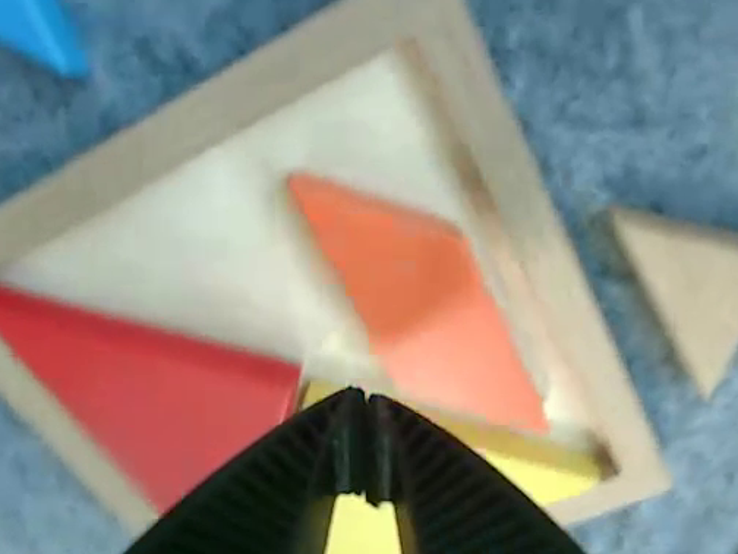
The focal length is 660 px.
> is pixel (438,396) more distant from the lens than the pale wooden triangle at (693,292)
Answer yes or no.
Yes
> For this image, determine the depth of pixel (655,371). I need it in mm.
Close to 140mm.
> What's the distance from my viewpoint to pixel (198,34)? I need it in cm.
11.9cm or so.
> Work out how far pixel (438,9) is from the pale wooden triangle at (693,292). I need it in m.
Somewhere around 0.070m.
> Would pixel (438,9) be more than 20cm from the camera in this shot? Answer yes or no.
No
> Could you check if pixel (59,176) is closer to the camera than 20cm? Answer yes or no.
Yes
